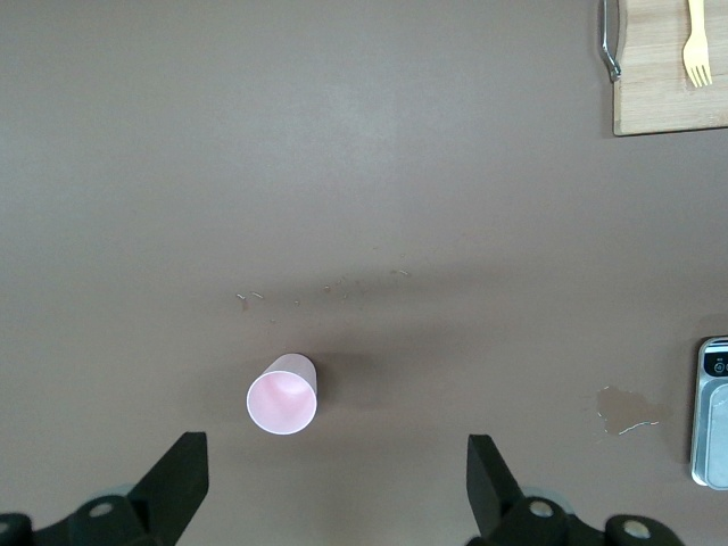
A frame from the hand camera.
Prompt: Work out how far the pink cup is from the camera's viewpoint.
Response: 53.7 cm

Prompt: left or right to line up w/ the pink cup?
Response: left

